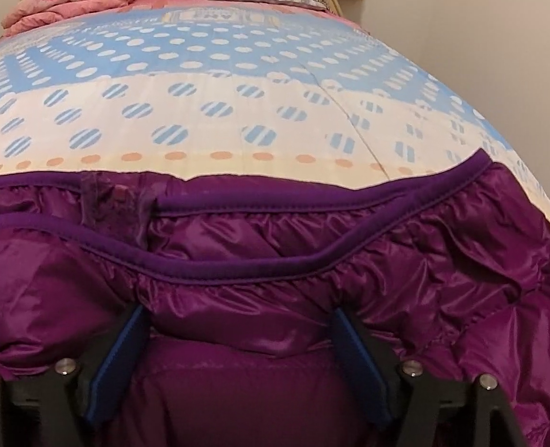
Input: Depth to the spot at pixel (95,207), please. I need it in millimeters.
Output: 99
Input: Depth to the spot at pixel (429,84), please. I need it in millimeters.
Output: 488
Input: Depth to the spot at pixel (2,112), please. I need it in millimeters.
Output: 208
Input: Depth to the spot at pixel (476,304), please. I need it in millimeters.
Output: 111
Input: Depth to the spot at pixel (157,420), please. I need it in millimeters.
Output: 69
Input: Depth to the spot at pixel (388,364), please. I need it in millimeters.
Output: 72
